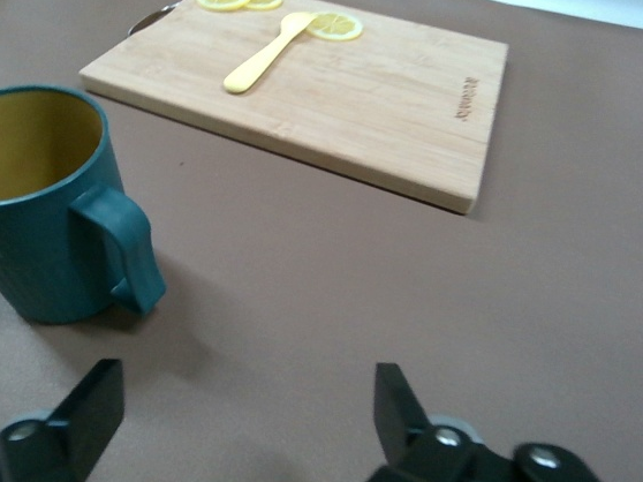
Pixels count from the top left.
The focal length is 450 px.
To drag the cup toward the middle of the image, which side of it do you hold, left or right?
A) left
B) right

B

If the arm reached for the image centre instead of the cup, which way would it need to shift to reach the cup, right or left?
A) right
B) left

B

